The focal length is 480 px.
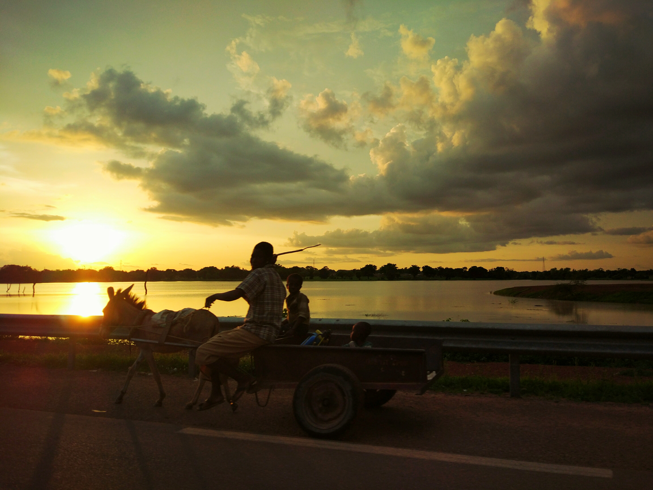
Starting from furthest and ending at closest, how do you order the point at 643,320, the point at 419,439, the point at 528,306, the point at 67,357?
the point at 528,306 → the point at 643,320 → the point at 67,357 → the point at 419,439

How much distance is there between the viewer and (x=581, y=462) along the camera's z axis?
4270mm

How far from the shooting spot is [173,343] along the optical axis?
6.51 m

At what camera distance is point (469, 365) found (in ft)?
36.7

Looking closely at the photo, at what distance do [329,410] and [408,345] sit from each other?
4.67 ft

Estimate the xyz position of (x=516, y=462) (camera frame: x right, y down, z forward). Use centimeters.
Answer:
(167, 191, 425)

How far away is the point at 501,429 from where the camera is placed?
17.5ft

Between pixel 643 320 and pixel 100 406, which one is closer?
pixel 100 406

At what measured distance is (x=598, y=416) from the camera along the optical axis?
577 cm

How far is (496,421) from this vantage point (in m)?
5.64

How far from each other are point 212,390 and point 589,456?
3892 mm

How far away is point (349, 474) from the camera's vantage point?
3.96m

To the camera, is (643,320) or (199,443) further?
(643,320)

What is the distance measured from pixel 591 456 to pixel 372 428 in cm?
218

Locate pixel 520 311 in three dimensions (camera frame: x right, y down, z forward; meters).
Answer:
(20.17, 6.92, 50.28)

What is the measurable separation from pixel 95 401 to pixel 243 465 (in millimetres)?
3599

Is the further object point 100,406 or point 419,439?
point 100,406

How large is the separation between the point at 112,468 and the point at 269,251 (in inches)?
105

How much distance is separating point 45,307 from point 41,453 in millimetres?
54160

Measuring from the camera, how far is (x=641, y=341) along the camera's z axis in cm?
643

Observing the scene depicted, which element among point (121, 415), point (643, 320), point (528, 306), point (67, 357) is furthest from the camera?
point (528, 306)

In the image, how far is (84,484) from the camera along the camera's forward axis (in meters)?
3.80

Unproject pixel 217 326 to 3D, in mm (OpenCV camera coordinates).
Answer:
(-1524, 1140, 6773)
